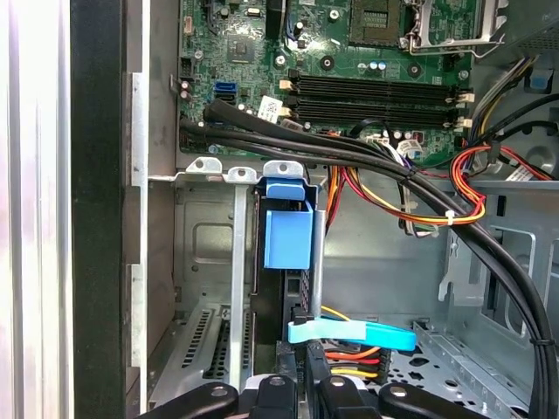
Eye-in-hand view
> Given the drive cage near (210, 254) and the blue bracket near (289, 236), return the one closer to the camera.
blue bracket
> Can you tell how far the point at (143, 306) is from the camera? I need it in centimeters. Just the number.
14.5
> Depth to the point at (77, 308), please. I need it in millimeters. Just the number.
135
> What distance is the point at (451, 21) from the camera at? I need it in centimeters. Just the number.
29.0
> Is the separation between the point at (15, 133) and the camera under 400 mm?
yes
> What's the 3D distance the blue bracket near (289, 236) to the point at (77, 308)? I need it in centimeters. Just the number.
9.1
